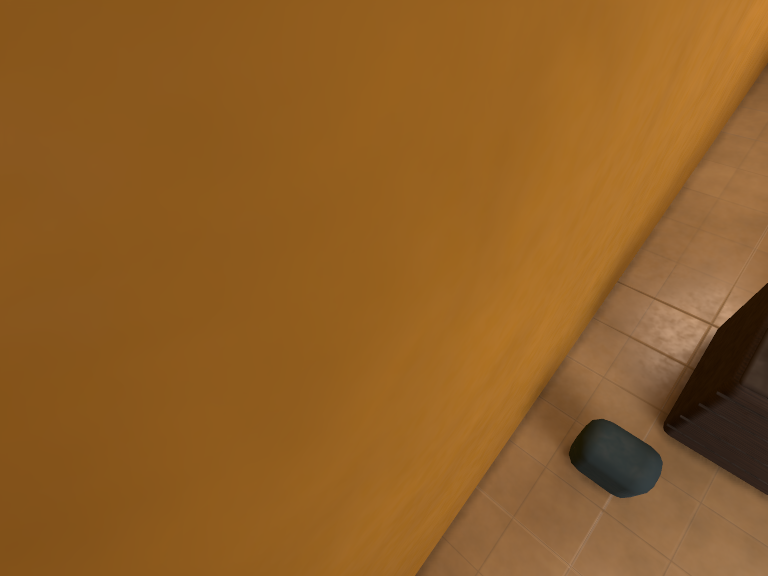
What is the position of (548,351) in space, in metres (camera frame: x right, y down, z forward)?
(0.670, 0.259, 1.631)

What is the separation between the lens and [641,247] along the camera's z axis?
257.1 centimetres

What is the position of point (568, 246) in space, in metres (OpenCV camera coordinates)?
(0.439, -0.099, 0.953)

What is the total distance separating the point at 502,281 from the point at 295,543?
51.3cm

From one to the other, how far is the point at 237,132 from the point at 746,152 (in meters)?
3.69

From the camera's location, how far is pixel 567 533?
192.2 centimetres

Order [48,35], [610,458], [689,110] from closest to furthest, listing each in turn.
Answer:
[48,35] → [689,110] → [610,458]

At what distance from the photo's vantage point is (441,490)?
1.31m

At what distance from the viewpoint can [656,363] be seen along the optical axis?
2205mm

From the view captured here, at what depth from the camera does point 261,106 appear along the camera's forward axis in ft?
0.70

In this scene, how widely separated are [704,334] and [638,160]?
1685 mm

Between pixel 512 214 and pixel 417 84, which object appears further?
pixel 512 214

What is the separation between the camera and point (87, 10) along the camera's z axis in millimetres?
147

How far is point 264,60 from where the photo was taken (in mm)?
204

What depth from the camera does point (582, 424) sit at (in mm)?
2142

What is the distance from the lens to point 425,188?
37.2 cm

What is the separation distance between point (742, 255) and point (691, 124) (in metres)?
1.36

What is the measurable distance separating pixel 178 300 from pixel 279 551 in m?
0.46

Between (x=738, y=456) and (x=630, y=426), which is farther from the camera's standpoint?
(x=630, y=426)

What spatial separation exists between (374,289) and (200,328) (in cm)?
17.5

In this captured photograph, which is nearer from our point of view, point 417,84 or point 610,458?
point 417,84

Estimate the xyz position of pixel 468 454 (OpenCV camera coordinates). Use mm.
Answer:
(288, 568, 1366)

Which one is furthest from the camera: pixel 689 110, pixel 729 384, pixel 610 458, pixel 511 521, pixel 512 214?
pixel 511 521
